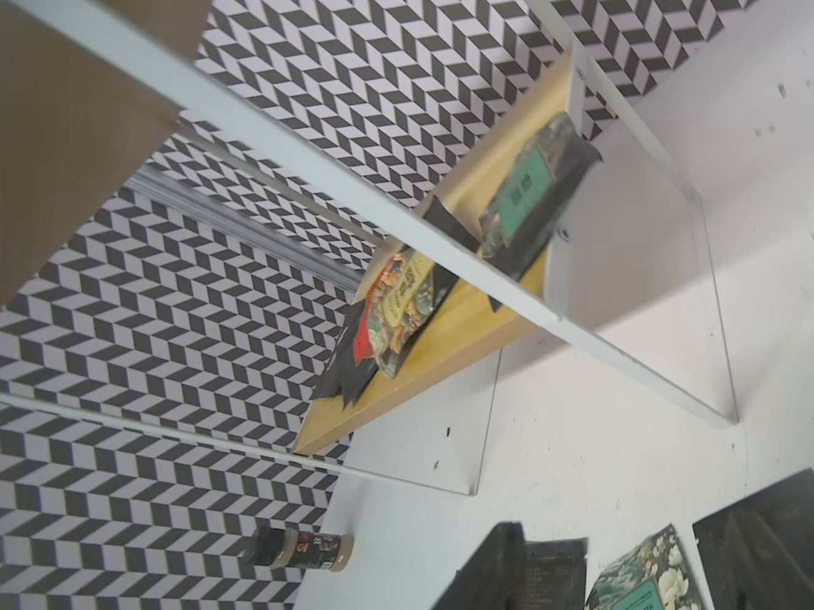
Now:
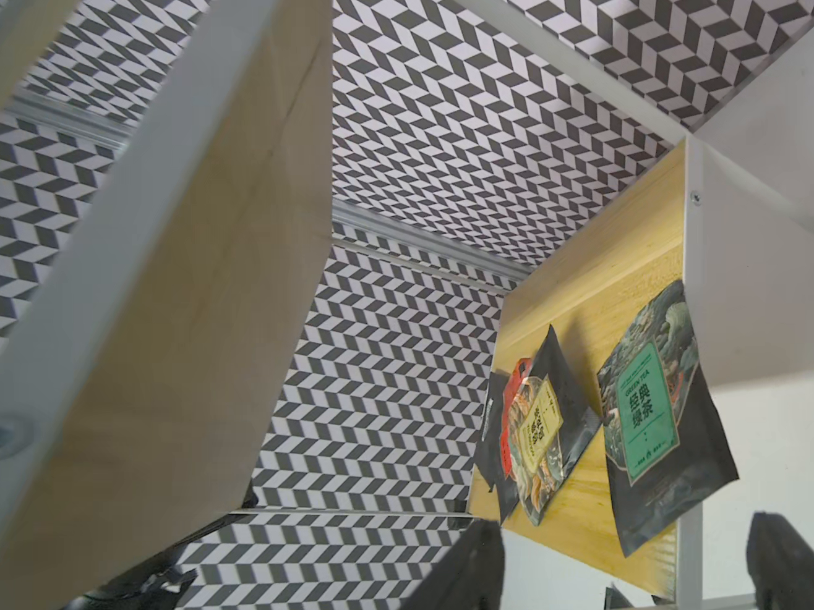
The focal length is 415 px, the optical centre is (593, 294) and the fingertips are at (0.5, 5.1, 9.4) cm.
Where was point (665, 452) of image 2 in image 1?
[542, 194]
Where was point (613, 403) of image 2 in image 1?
[495, 214]
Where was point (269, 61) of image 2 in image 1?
out of view
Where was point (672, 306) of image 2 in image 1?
[556, 119]
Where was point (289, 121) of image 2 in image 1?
out of view
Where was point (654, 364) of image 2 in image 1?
[537, 158]
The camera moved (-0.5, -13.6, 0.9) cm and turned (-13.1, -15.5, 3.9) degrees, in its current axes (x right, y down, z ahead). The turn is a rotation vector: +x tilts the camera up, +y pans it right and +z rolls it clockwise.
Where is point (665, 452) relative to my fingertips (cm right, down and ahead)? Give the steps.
Same point in image 1: (542, 194)
Lens distortion: small
With the camera's turn undone = (542, 194) rotated by (13.1, 15.5, -3.9) degrees = (645, 85)
Parallax in y = 85 - 452 = -367 px
Pixels from centre = 85 - 294 = -209 px
Depth = (focal length × move down - pixels from centre × move ahead) / parallax = (415 × (-13.6) - (-209) × 0.9) / (-367) = (-5644 - (-188.1)) / (-367) = -5455.9 / (-367) = 14.9 cm
Right of the camera ≈ 2.6 cm
Down from the camera ≈ 5.3 cm
From the fingertips = (right, down, depth) - fingertips = (2.6, 5.3, 14.9) - (0.5, 5.1, 9.4) = (2.1, 0.2, 5.5) cm
Between the fingers? no
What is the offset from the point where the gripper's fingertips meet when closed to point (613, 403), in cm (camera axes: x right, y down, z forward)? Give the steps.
Same point in image 1: (495, 214)
Lens distortion: small
With the camera's turn undone = (495, 214) rotated by (13.1, 15.5, -3.9) degrees = (598, 116)
Parallax in y = 116 - 403 = -287 px
Pixels from centre = 116 - 294 = -178 px
Depth = (focal length × move down - pixels from centre × move ahead) / parallax = (415 × (-13.6) - (-178) × 0.9) / (-287) = (-5644 - (-160.2)) / (-287) = -5483.8 / (-287) = 19.1 cm
Right of the camera ≈ 0.9 cm
Down from the camera ≈ 4.7 cm
From the fingertips = (right, down, depth) - fingertips = (0.9, 4.7, 19.1) - (0.5, 5.1, 9.4) = (0.4, -0.4, 9.7) cm
Between the fingers? no
